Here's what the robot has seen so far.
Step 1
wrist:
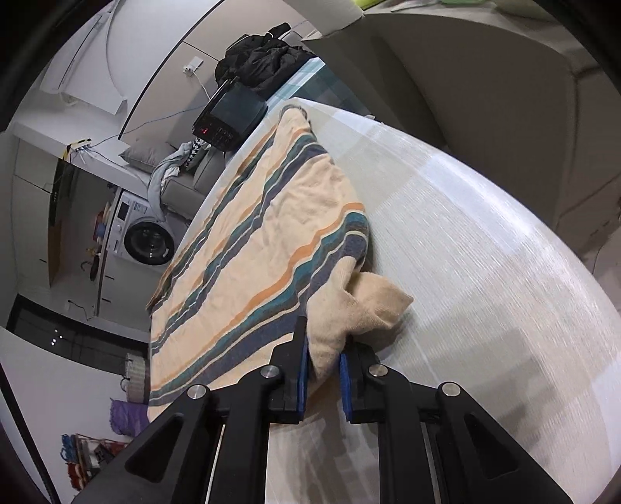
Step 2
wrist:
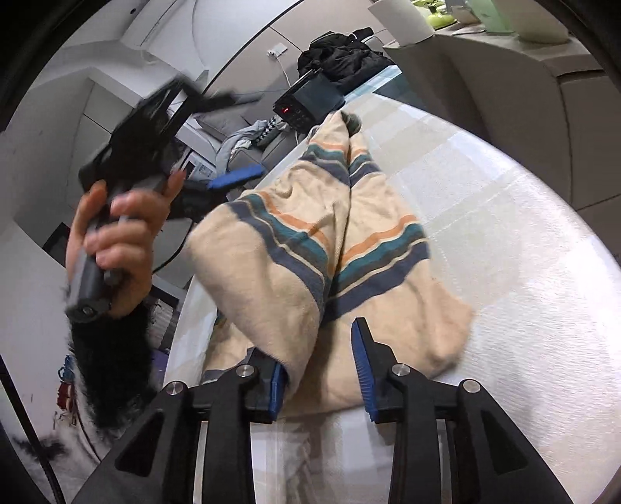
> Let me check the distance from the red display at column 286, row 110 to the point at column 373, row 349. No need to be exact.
110 centimetres.
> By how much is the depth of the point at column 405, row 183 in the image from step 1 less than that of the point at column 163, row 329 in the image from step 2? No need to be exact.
143 centimetres.
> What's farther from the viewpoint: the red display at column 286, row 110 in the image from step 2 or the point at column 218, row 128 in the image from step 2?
The point at column 218, row 128 in the image from step 2.
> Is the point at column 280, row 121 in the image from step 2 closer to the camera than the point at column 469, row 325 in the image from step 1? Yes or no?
No.
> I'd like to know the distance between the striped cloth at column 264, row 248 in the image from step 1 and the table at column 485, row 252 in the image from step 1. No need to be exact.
18 centimetres.
